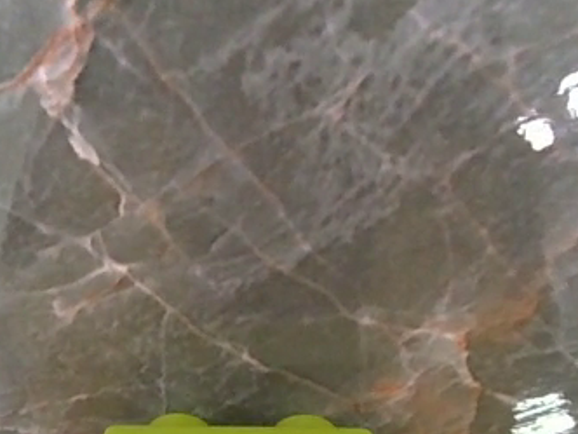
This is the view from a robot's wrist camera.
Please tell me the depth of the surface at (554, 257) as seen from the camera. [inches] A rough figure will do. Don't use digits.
Three inches.
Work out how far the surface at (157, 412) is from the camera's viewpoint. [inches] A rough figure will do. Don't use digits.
Three inches.
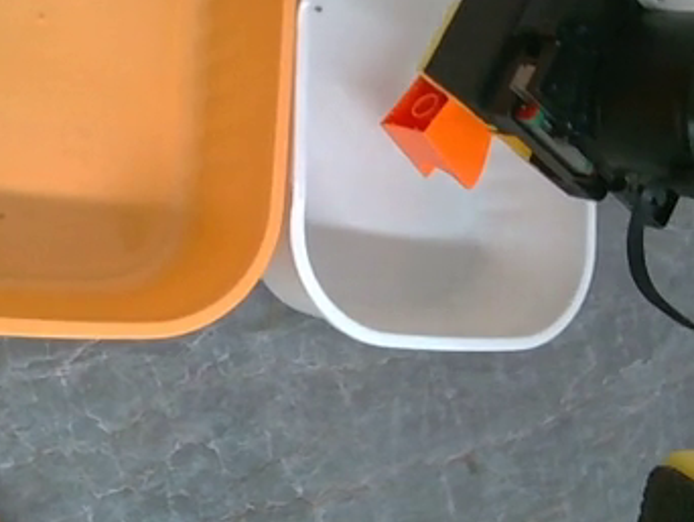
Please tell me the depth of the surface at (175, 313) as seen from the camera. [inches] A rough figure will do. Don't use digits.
Eleven inches.
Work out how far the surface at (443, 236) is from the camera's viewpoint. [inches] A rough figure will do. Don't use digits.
Sixteen inches.
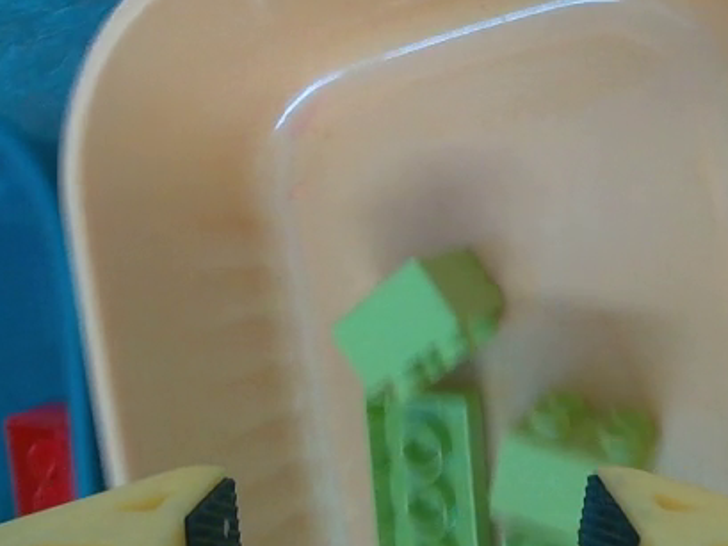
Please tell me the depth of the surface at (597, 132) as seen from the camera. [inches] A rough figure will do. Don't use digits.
Six inches.
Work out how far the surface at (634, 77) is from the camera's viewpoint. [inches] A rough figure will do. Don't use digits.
Six inches.
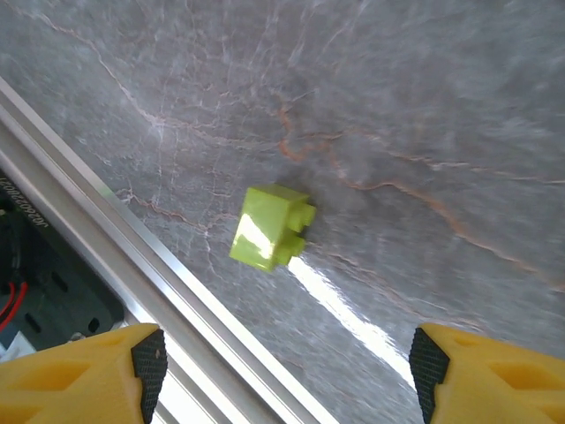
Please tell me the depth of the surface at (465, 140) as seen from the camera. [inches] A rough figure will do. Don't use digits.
Six inches.
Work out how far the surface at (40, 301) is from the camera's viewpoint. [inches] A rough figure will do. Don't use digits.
Eight inches.
